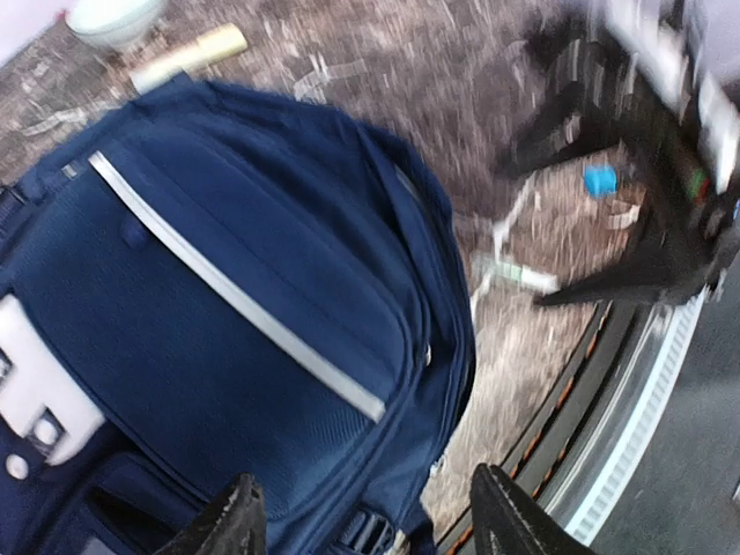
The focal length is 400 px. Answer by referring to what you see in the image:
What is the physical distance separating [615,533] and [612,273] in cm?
28.3

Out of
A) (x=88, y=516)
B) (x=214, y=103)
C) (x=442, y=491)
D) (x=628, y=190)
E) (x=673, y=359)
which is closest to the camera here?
(x=88, y=516)

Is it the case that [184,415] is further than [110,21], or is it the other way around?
[110,21]

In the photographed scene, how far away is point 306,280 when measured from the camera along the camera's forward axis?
0.675ft

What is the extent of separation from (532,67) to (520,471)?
0.42m

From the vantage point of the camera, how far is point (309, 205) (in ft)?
0.72

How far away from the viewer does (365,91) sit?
33.9 cm

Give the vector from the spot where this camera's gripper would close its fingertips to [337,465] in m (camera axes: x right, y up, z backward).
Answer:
(-0.014, -0.044, -0.101)

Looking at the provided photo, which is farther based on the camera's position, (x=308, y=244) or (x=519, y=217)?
(x=519, y=217)

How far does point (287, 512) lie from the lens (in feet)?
0.60

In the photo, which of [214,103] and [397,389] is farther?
[214,103]

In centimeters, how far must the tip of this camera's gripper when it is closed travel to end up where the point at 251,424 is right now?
11.7

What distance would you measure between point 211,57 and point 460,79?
0.25 metres

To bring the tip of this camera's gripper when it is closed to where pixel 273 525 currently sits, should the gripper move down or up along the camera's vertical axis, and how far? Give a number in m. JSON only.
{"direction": "down", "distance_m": 0.080}

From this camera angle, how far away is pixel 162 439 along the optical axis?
18.4 centimetres

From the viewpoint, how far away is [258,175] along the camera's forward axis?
0.21 meters

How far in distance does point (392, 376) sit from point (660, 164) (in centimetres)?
16.2

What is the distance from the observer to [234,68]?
13.04 inches

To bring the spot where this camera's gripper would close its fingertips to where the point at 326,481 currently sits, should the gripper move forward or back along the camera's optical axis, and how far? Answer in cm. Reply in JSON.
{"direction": "forward", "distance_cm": 9.9}

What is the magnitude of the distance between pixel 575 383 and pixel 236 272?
273 millimetres

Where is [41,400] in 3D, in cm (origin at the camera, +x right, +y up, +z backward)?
(-19.2, -7.3, -17.8)

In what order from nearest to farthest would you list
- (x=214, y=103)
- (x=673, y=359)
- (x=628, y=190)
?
(x=214, y=103), (x=673, y=359), (x=628, y=190)

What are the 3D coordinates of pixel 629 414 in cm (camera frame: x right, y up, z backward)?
(23.9, -12.0, -28.1)

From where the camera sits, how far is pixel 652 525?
25.3 centimetres

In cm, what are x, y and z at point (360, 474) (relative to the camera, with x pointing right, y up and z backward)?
(0.0, -11.0, -20.5)

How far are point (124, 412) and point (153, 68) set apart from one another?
0.31m

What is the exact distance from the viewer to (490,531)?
3.17 inches
